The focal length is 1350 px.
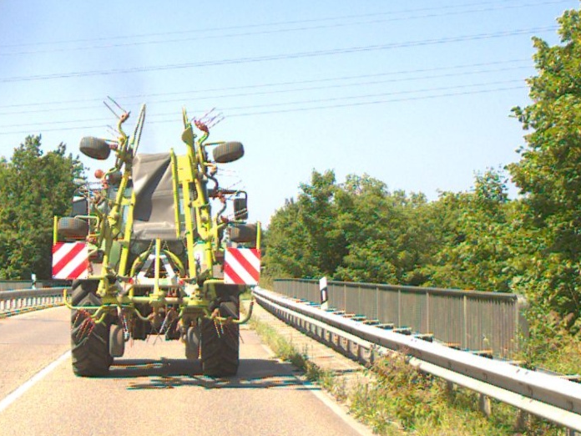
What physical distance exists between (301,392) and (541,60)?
6496 mm

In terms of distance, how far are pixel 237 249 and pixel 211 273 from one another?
2.36 ft

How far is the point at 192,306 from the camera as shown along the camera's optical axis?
53.6 feet

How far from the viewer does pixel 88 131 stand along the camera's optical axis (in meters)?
16.7

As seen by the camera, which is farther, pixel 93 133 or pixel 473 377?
pixel 93 133

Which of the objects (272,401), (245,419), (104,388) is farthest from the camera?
(104,388)

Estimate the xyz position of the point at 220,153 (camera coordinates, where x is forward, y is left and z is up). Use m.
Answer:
(16.95, 0.88, 0.78)

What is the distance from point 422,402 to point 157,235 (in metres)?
5.21

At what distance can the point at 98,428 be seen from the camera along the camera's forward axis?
39.2 ft

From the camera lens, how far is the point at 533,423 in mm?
10507

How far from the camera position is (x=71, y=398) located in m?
14.8

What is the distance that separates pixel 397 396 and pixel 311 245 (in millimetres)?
50081

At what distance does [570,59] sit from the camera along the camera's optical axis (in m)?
19.0

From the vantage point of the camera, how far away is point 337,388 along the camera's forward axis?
615 inches

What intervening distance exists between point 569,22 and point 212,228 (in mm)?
6223

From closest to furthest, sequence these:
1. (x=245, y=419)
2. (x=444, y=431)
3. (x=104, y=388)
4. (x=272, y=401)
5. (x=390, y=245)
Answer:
(x=444, y=431) → (x=245, y=419) → (x=272, y=401) → (x=104, y=388) → (x=390, y=245)

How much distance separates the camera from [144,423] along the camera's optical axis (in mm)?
12353

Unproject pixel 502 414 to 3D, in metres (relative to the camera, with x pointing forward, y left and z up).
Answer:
(11.73, -1.81, -1.61)

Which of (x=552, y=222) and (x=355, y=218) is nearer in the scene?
(x=552, y=222)

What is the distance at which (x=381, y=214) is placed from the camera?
2384 inches

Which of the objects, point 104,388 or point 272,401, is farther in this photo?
point 104,388

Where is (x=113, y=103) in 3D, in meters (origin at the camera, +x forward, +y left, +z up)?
(16.62, 2.19, 1.36)

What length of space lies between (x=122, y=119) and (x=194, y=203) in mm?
1349
